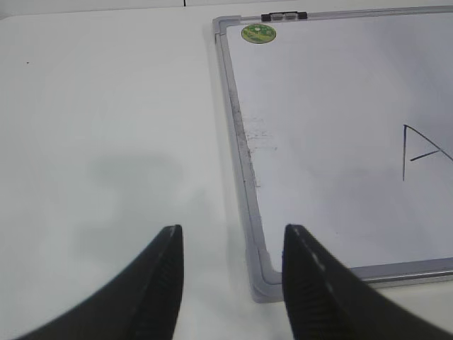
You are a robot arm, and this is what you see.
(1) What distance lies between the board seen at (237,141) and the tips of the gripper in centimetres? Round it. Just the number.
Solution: 29
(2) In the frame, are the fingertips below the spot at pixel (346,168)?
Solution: yes
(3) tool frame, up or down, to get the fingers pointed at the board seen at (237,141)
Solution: down
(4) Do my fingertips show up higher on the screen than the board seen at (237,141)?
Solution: no
